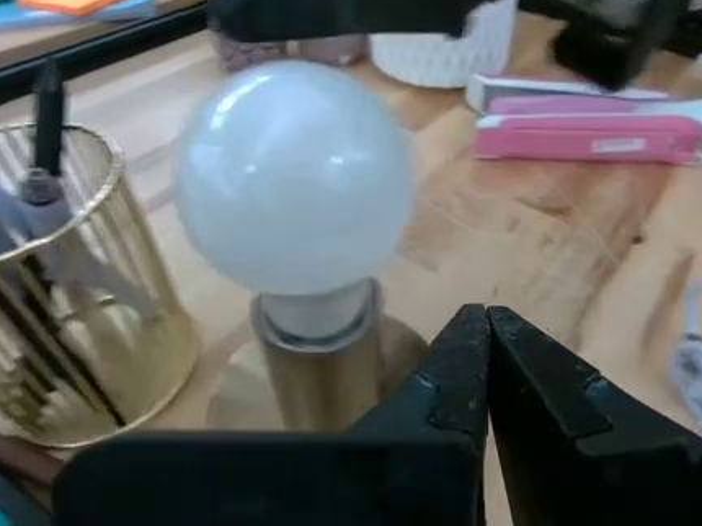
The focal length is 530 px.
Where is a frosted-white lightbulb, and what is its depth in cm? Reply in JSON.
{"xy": [294, 160], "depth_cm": 11.8}
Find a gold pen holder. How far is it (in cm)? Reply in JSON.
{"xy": [54, 322], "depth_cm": 16.7}
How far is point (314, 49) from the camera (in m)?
0.447
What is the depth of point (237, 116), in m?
0.120
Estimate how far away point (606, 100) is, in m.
0.368
